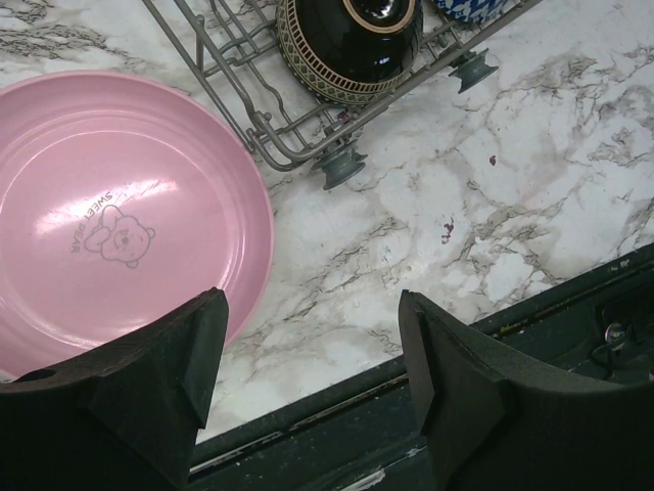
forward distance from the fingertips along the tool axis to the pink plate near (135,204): 0.12 meters
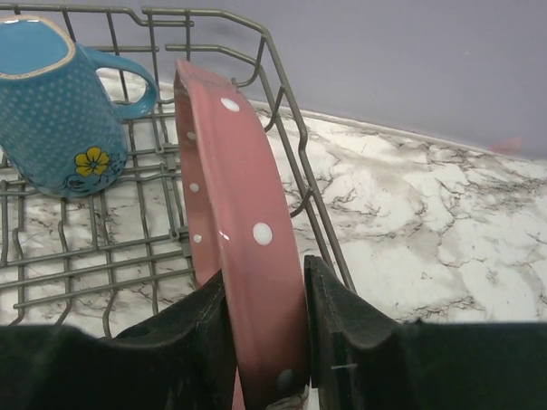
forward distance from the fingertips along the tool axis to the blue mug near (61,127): 0.11 meters
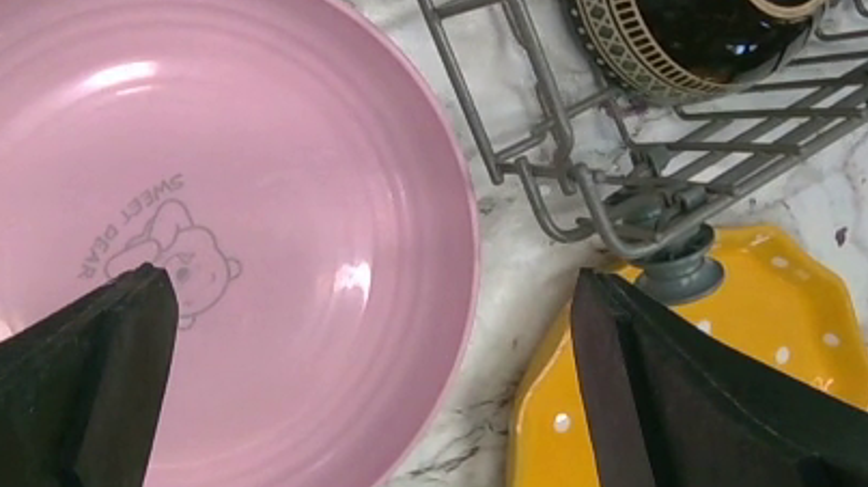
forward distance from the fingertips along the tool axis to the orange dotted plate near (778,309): 0.12 meters
